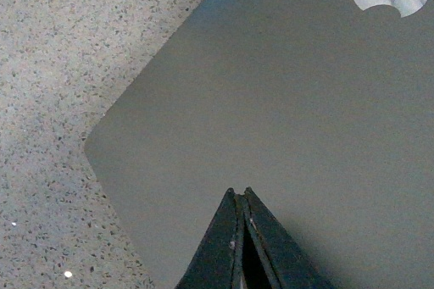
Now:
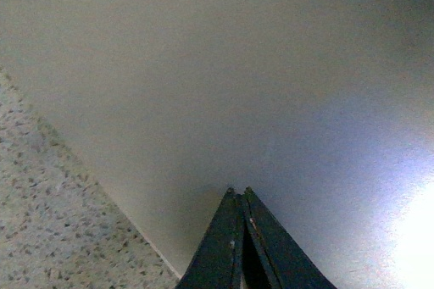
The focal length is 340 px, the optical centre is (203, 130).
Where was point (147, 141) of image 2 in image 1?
hidden
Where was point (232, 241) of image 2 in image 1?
on the gripper
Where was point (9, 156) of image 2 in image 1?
[121, 245]
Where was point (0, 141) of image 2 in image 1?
[113, 234]
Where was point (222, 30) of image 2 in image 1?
[267, 148]
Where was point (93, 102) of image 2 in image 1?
[179, 206]
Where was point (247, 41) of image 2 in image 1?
[286, 156]
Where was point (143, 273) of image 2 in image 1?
out of view
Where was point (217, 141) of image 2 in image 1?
hidden
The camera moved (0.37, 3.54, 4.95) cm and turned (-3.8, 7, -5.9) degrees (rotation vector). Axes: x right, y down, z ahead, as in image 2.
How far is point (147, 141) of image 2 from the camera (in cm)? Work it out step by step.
Match in image 1: hidden, so can't triangulate
Estimated depth ≈ 11.8 cm
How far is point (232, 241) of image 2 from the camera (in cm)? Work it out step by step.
Match in image 1: it moves with the camera, so can't triangulate
Estimated depth ≈ 7.5 cm
